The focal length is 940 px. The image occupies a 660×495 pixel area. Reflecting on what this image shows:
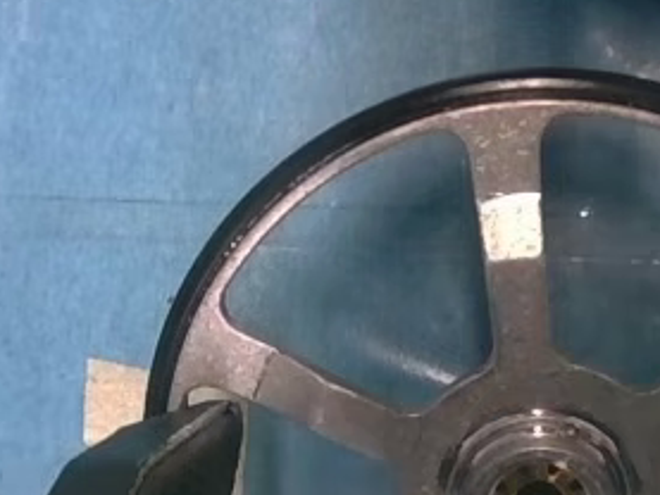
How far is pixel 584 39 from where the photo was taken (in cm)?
12.2

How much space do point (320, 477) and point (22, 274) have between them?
55 millimetres

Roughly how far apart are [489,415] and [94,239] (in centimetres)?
6.9

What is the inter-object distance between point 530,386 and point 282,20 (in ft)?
0.21

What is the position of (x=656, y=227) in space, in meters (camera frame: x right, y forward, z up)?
(0.042, 0.116, 0.003)

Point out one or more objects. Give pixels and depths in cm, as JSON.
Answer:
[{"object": "spoked rotor", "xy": [527, 429], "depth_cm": 9.7}]

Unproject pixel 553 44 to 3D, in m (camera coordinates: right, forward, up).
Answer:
(0.030, 0.123, 0.026)

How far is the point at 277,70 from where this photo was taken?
13.4 centimetres

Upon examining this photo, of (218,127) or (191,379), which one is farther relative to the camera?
(218,127)

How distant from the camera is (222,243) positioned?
4.18 inches

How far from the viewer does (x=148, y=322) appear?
0.14 meters

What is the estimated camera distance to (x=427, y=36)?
0.13 metres

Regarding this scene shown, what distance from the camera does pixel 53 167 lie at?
14.4 cm

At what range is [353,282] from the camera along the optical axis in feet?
0.42

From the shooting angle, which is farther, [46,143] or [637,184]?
[46,143]

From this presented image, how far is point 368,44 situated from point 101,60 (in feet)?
0.13

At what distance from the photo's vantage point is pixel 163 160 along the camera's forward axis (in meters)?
0.14
